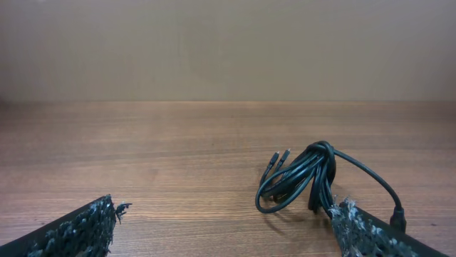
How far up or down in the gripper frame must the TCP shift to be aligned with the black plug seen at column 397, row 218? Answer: 14.4 cm down
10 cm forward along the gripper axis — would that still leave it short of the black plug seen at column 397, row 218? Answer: yes
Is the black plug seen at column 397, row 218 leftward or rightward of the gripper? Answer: right
